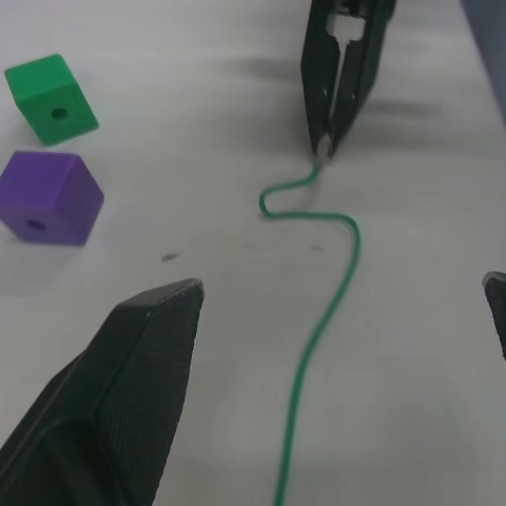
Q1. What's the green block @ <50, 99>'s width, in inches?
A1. 1.2

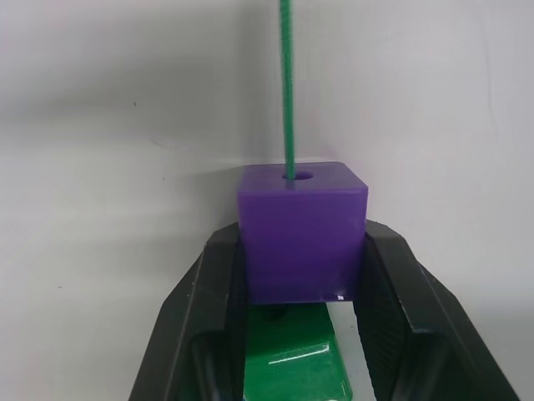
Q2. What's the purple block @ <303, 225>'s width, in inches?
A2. 1.1

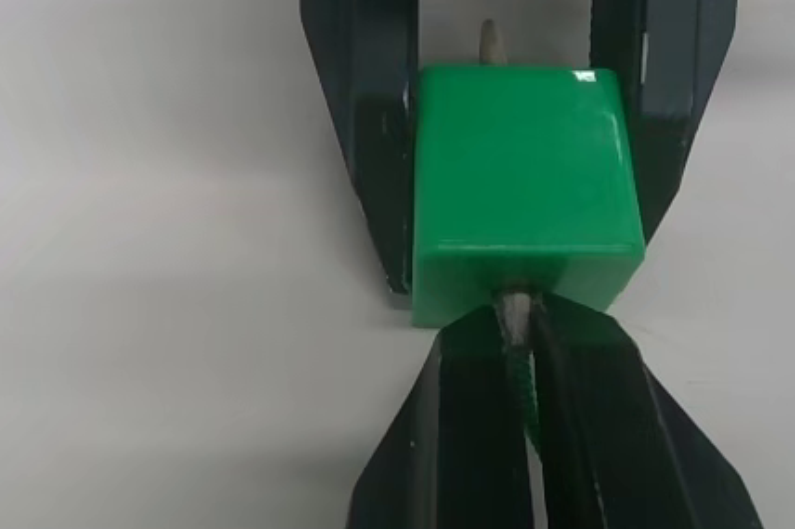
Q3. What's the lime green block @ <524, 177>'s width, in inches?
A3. 1.1

